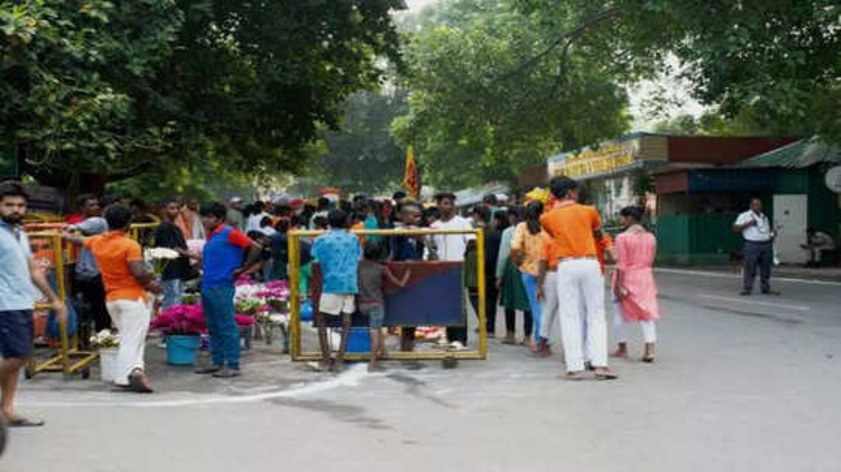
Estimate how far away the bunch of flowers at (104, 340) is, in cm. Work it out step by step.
Opposite edges: (89, 339), (118, 339)
True span ≈ 26.0 cm
Span in the image = 118 - 89 = 29 px
Focal length ≈ 1100 px
Distance from the camera = focal length * true span / span in the image = 1100 * 26.0 / 29 = 986.2 cm
